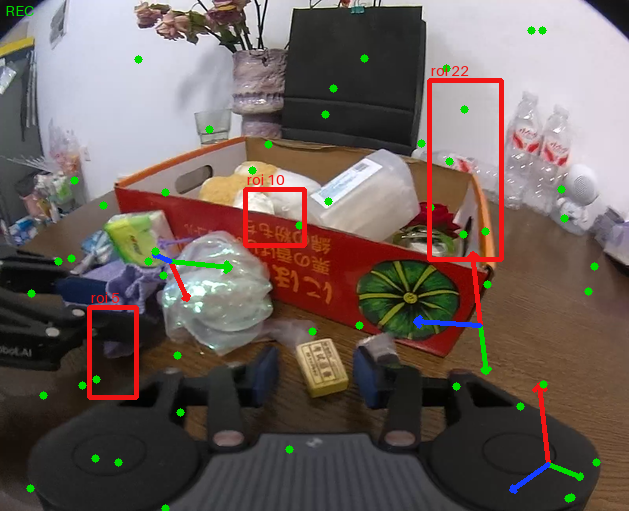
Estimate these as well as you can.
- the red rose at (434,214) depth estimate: 0.249 m
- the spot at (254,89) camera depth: 0.491 m
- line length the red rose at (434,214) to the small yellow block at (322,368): 0.178 m
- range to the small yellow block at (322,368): 0.157 m
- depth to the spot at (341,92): 0.443 m
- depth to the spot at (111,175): 1.096 m
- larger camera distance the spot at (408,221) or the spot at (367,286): the spot at (408,221)
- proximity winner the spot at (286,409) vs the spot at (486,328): the spot at (286,409)
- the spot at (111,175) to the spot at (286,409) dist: 1.488 m
